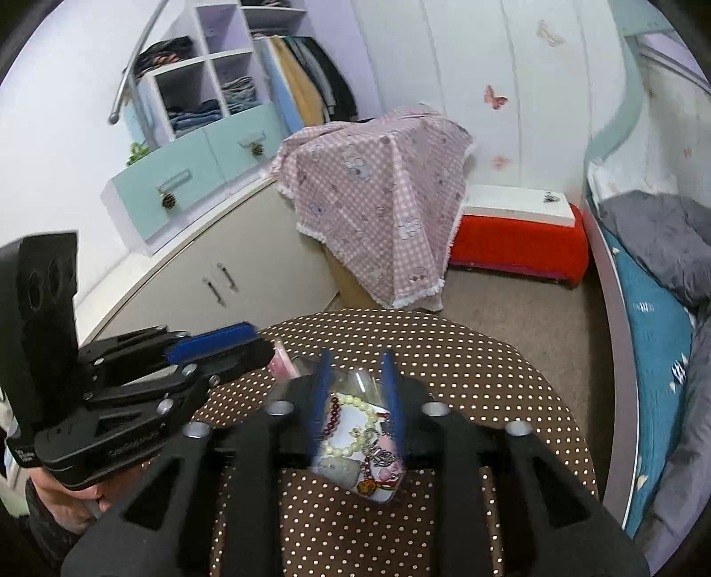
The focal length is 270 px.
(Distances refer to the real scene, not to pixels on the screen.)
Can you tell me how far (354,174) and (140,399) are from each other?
2.946ft

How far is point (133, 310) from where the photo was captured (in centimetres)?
57.5

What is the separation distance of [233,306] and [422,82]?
4.524ft

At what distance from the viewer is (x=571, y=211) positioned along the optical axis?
3.084 ft

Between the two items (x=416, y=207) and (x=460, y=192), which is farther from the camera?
(x=460, y=192)

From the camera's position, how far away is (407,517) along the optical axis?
0.575ft

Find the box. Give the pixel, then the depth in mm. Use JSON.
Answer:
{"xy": [378, 493], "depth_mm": 196}

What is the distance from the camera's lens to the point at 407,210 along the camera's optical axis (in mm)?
808

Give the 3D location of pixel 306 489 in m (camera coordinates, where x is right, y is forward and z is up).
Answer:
(-0.046, 0.214, -0.196)

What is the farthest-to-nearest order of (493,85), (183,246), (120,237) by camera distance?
(493,85) > (120,237) > (183,246)

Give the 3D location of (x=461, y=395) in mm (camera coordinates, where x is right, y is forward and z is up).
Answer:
(111, 253, -109)

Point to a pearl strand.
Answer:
[356, 446]

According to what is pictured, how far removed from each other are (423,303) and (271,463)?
1.033 metres

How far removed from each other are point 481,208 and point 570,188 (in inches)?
23.38

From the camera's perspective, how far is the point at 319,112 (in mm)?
1044

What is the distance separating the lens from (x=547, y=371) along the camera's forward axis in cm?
85.7

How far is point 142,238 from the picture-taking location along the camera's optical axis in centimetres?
65.1

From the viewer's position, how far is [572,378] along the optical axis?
0.788 meters

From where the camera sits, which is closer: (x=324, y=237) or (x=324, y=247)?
(x=324, y=237)
